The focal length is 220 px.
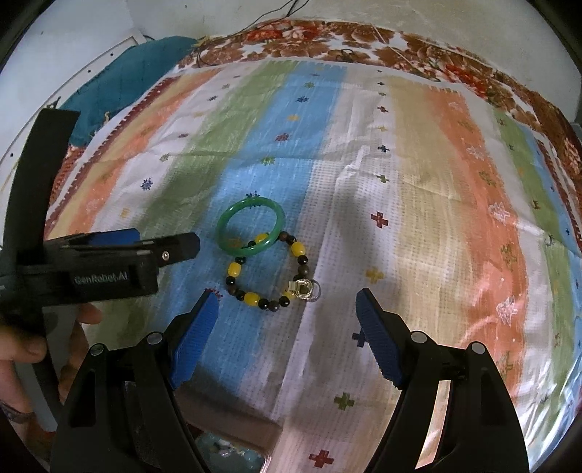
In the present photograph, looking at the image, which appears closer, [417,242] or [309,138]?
[417,242]

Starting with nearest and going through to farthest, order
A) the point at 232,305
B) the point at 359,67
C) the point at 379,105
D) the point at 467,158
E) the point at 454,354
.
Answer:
the point at 454,354
the point at 232,305
the point at 467,158
the point at 379,105
the point at 359,67

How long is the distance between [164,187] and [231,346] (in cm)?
23.4

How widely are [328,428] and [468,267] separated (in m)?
0.206

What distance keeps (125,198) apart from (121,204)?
1.2cm

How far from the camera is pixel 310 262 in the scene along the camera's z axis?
0.204 meters

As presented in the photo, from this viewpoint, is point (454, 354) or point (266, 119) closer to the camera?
point (454, 354)

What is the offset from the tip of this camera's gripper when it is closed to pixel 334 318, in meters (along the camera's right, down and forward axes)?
(0.036, 0.030, 0.047)

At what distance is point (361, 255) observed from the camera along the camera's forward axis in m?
0.199

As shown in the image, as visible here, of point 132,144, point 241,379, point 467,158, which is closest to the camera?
point 241,379

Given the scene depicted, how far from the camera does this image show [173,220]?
0.809 ft

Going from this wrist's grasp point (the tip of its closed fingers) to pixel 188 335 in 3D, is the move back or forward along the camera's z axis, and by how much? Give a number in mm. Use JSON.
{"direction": "back", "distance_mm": 49}

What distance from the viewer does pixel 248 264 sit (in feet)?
0.697

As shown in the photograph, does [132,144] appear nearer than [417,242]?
No

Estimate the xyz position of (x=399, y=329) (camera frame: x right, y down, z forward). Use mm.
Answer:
(47, 40, 83)

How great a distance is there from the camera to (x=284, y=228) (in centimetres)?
22.5

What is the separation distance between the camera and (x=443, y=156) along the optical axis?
0.819 feet

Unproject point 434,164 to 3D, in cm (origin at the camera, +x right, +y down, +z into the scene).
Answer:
(19.2, -9.8, 24.3)

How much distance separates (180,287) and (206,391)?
4.21 inches

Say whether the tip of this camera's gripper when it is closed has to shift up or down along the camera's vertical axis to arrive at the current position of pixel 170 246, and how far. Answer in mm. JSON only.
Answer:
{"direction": "up", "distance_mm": 32}

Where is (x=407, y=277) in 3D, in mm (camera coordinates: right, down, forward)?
(108, 37, 185)

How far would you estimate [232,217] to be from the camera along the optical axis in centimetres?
24.1

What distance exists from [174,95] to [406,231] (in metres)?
0.608

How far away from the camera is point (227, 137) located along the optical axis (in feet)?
1.022

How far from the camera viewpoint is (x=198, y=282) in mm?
207

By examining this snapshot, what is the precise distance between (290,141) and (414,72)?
458 millimetres

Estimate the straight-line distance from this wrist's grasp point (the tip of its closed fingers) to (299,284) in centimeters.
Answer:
6.2
